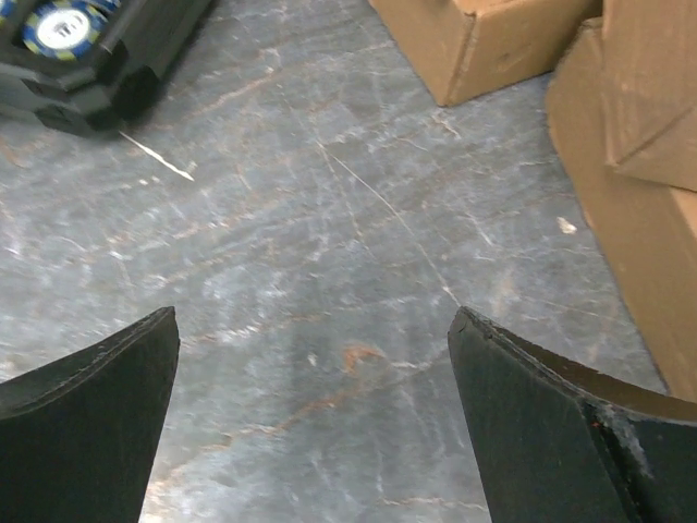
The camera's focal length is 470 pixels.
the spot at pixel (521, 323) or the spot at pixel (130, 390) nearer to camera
The spot at pixel (130, 390)
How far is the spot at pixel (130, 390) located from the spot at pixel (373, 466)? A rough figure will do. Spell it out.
Thirteen centimetres
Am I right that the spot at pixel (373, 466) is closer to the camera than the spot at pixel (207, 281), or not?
Yes
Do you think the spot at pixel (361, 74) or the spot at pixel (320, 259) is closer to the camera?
The spot at pixel (320, 259)
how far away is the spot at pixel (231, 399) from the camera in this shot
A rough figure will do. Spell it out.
Twenty-one centimetres
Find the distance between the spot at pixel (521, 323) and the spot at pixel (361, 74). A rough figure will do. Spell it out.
Seventeen centimetres
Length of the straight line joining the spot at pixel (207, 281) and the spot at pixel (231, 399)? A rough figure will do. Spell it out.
Six centimetres
